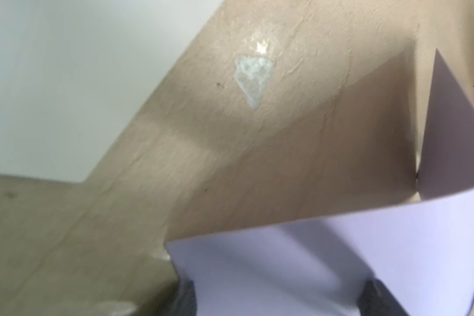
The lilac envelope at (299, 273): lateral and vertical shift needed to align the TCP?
Right by 0.5 cm and up by 1.0 cm.

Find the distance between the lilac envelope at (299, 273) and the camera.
9.0 cm.

